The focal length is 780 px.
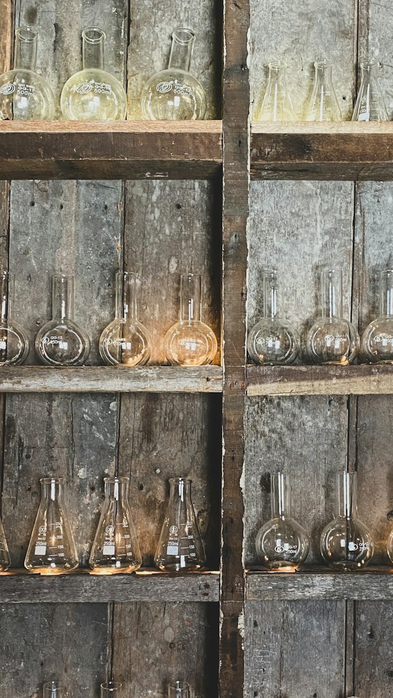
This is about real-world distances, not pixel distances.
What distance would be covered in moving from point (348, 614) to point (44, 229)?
1.13 m

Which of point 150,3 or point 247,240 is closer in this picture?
point 247,240

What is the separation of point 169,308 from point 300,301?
0.30m

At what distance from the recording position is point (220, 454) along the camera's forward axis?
175 centimetres

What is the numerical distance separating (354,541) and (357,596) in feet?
0.42

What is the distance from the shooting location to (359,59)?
184 centimetres

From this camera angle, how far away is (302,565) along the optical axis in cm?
170

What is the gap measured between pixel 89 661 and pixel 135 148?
1.13 meters

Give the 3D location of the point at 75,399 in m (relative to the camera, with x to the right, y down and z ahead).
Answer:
(-0.28, 0.12, 1.79)

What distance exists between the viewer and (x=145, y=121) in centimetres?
162

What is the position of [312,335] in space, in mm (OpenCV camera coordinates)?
(251, -28, 1682)

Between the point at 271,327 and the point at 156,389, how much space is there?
289mm

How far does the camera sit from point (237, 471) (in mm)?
1541

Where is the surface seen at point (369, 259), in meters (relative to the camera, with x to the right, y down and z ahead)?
(0.40, -0.21, 1.80)

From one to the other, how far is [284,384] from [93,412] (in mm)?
481

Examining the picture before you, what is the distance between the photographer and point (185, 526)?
5.44 ft

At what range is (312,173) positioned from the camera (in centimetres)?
171

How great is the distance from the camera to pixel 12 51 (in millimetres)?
1866

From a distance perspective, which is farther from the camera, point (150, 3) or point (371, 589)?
point (150, 3)

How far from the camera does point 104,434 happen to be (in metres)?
1.79
